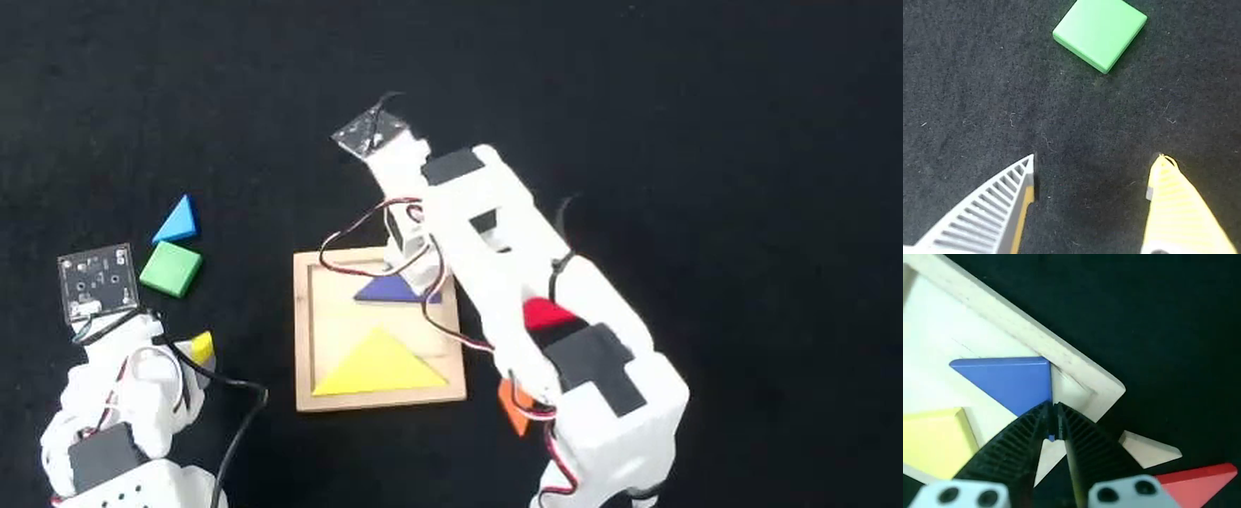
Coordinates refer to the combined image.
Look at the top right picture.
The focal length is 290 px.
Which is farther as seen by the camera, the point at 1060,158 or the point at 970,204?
the point at 1060,158

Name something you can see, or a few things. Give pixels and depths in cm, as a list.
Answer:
- green square (1100, 27): 15.1 cm

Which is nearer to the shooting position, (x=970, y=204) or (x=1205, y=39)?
(x=970, y=204)

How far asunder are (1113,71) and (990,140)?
0.075 metres

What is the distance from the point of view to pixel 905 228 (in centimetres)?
15.0

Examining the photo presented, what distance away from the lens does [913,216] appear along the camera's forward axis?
0.494 ft

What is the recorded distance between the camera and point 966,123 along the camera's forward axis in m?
0.155

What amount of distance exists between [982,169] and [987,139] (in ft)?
0.051

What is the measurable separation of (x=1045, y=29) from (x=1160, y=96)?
2.81 inches

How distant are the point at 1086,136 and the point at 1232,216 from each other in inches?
3.05

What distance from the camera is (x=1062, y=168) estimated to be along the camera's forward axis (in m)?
0.150

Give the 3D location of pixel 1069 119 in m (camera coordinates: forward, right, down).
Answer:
(0.153, -0.001, -0.004)

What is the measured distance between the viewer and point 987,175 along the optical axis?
15.1 cm

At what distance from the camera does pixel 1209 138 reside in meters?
0.148

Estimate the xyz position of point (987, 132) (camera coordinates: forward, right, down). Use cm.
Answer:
(15.4, -4.6, 0.3)

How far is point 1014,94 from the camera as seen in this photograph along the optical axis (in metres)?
0.156

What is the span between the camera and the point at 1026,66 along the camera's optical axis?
15.7cm
